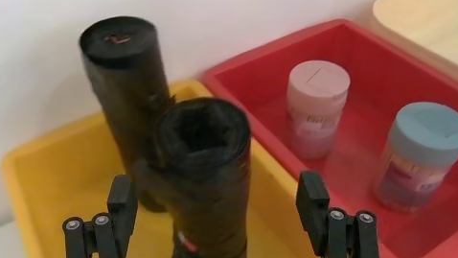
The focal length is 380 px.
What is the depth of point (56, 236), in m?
0.308
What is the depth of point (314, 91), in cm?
31.2
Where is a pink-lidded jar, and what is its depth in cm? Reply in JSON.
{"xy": [318, 83], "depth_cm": 31.7}
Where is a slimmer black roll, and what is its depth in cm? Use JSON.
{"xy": [121, 48], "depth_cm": 22.0}
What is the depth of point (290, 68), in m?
0.400
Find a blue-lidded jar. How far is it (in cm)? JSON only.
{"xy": [429, 136], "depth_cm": 26.7}
